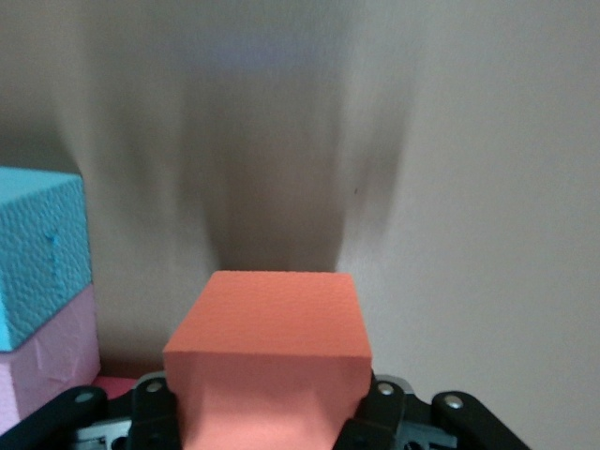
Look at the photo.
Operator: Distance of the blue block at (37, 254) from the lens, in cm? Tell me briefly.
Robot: The blue block at (37, 254) is at a depth of 14.9 cm.
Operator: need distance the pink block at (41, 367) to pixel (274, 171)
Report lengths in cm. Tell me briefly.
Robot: The direct distance between the pink block at (41, 367) and pixel (274, 171) works out to 13.5 cm.
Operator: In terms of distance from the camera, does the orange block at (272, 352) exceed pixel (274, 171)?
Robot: Nope
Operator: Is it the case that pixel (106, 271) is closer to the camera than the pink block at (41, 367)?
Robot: Nope
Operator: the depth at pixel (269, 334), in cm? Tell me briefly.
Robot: The camera sees pixel (269, 334) at a depth of 10.8 cm.
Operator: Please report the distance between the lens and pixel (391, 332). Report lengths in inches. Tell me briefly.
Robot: Relative to the camera, pixel (391, 332) sits at a depth of 8.2 in.
